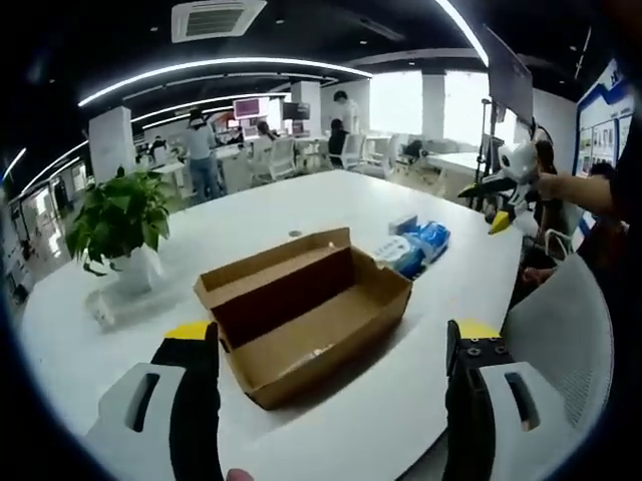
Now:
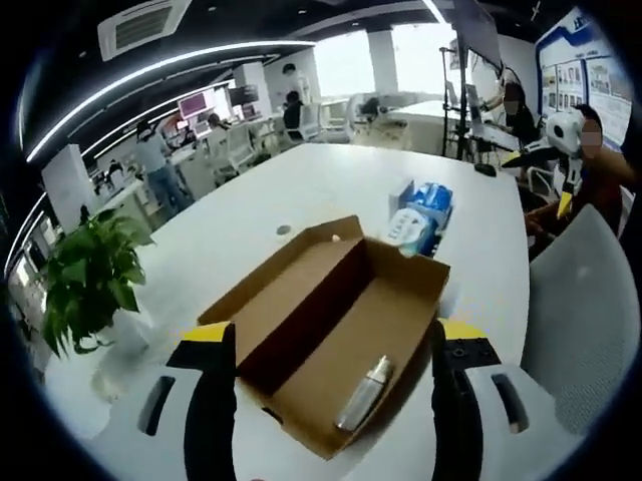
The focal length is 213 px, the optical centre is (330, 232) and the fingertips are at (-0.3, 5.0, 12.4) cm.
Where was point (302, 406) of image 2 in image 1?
[253, 362]
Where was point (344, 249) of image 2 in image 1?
[329, 251]
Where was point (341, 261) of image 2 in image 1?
[322, 259]
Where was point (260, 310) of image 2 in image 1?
[248, 285]
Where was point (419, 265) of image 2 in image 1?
[387, 277]
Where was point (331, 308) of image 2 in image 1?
[307, 294]
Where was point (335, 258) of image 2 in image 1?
[319, 256]
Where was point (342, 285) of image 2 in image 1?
[322, 278]
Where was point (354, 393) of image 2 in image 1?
[297, 362]
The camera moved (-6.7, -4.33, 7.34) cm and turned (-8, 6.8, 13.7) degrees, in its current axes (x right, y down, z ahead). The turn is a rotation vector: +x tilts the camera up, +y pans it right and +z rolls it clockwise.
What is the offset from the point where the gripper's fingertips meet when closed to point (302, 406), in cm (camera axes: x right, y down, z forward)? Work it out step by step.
Same point in image 1: (253, 362)
Lens distortion: too large to triangulate
Depth ≈ 21.9 cm
Right of the camera ≈ -3.8 cm
Down from the camera ≈ 24.1 cm
Offset = (right, down, depth) − fingertips = (-3.8, 24.1, 21.9) − (-0.3, 5.0, 12.4) = (-3.5, 19.1, 9.5) cm
Between the fingers? no
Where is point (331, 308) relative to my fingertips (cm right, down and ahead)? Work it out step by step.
Same point in image 1: (307, 294)
Lens distortion: small
Corrected for the turn = (307, 294) rotated by (8, -6.8, -13.7) degrees = (294, 270)
Disparity in y = 270 − 308 = -38 px
Pixels from centre = 270 − 232 = 38 px
Depth = (focal length × move down − pixels from centre × move ahead) / disparity = (213 × (-4.33) − 38 × 7.34) / (-38) = (-922.29 − 278.92) / (-38) = -1201.21 / (-38) = 31.6 cm
Right of the camera ≈ 0.2 cm
Down from the camera ≈ 11.8 cm
Offset = (right, down, depth) − fingertips = (0.2, 11.8, 31.6) − (-0.3, 5.0, 12.4) = (0.5, 6.8, 19.2) cm
Between the fingers? no
